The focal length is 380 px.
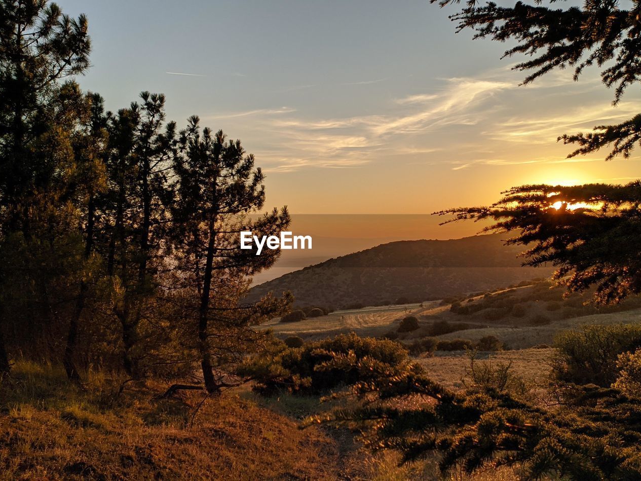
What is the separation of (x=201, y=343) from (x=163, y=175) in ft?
20.8

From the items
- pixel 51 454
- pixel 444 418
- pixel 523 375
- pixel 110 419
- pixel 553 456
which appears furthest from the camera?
pixel 523 375

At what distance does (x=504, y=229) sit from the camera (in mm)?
4862

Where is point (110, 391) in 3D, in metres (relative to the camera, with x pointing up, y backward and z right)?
(-3.97, -10.10, -5.52)

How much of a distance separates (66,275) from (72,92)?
551 centimetres

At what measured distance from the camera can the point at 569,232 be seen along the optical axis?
462cm

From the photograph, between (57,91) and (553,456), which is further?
(57,91)

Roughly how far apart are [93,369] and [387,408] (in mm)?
13131

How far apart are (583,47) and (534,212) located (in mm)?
2430

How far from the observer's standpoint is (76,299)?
37.6 feet

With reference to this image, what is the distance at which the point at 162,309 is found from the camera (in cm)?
1322

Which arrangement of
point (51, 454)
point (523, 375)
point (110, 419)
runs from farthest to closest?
1. point (523, 375)
2. point (110, 419)
3. point (51, 454)

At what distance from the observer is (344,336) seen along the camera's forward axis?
17.6 m

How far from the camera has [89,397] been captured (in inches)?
355

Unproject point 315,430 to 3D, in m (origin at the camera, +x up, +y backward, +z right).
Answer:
(-5.53, -11.18, -0.15)

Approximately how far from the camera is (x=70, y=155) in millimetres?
11008

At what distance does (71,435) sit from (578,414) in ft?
25.6

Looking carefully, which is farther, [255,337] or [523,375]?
[523,375]

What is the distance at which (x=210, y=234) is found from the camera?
1363 centimetres

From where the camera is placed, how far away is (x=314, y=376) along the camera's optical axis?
16078 millimetres

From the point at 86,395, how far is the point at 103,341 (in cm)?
434

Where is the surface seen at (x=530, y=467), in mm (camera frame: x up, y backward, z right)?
(-1507, -2558, 1398)

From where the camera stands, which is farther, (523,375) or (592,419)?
(523,375)
